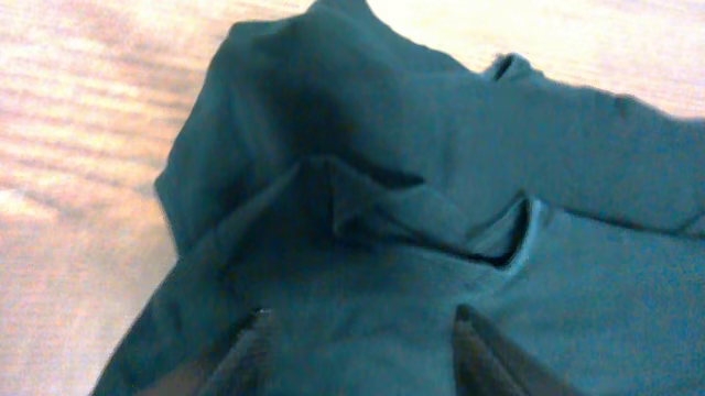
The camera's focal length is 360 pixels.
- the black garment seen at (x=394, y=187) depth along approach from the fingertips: 100 millimetres.
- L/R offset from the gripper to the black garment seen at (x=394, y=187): 21 millimetres to the right.
